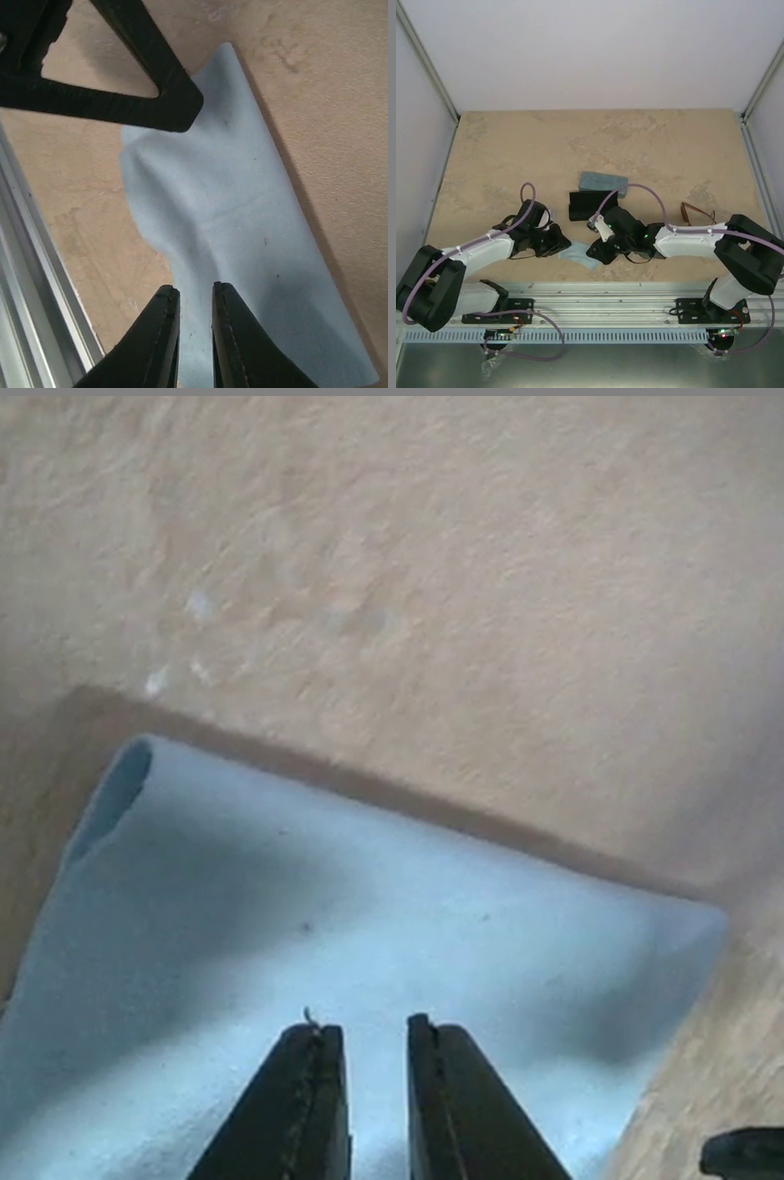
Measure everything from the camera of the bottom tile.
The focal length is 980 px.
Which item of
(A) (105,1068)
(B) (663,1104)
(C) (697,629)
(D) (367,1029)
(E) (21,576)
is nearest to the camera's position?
(E) (21,576)

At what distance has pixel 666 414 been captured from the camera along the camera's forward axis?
124 mm

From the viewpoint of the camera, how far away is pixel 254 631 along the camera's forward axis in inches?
3.60

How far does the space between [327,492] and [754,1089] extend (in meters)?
0.217

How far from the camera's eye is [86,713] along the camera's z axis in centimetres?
8.2

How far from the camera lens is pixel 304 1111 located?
0.075 meters

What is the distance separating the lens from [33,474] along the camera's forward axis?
71 mm

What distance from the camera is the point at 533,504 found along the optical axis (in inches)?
4.42

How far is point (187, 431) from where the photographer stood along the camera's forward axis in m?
0.079

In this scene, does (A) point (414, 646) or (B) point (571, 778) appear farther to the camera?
(B) point (571, 778)

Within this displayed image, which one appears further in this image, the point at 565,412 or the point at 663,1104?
the point at 663,1104

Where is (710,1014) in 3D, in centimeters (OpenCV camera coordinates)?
(6.8, 4.8, 21.2)

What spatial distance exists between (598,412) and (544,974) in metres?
0.079

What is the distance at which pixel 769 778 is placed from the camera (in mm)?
188

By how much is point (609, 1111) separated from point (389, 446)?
12.7cm

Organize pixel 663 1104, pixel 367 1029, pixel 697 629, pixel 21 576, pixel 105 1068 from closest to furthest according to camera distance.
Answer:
pixel 21 576
pixel 105 1068
pixel 367 1029
pixel 697 629
pixel 663 1104

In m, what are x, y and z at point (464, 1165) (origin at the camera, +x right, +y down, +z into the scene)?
(0.005, 0.025, 0.066)

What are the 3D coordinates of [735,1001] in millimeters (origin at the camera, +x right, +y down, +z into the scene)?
(76, 47, 219)

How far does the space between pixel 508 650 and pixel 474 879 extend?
0.030m

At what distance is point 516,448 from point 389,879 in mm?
51

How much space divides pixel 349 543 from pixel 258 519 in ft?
0.038

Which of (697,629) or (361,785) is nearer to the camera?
(361,785)

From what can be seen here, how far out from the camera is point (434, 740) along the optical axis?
115 mm
